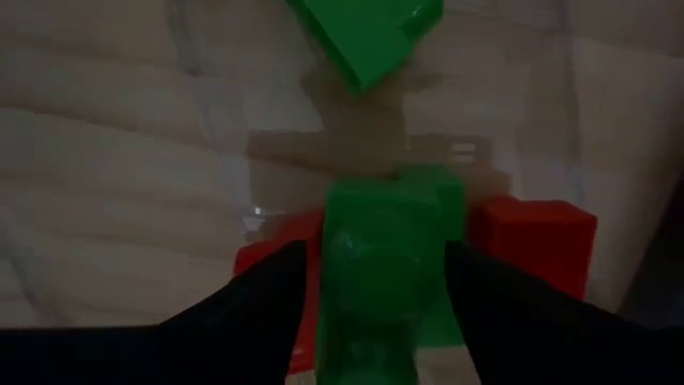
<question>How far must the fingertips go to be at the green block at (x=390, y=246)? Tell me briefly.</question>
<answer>The green block at (x=390, y=246) is 0.009 m away.</answer>
